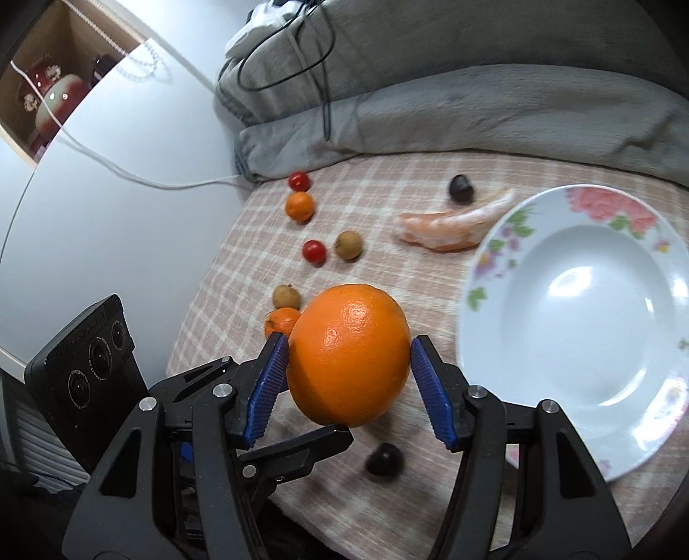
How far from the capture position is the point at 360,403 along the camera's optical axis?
0.10 meters

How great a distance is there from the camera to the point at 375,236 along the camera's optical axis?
245 millimetres

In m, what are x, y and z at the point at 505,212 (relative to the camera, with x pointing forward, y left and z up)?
(0.163, -0.114, 0.042)

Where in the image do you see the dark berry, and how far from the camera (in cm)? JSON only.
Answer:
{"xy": [384, 460], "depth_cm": 12.8}

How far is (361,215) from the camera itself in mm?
268

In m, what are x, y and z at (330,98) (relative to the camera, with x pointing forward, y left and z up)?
(0.307, 0.021, 0.237)

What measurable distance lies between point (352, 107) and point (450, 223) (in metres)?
0.20

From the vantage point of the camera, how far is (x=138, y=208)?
0.33m

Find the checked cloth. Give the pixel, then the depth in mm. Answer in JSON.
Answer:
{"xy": [388, 276], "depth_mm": 216}

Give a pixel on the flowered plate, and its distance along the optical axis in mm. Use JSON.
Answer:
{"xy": [487, 263], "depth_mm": 143}

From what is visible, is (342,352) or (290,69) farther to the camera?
(290,69)

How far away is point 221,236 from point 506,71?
1.638 ft

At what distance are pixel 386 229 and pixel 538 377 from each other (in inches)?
7.01

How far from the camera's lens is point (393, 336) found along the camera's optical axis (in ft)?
0.37

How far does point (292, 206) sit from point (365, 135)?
4.74 inches

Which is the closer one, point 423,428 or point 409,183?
point 423,428

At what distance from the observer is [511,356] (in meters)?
0.12

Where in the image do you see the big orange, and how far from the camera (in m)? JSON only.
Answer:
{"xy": [349, 353], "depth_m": 0.104}

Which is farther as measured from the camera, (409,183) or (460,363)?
(409,183)

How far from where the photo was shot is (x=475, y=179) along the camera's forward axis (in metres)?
0.21

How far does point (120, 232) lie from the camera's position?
30.8 centimetres
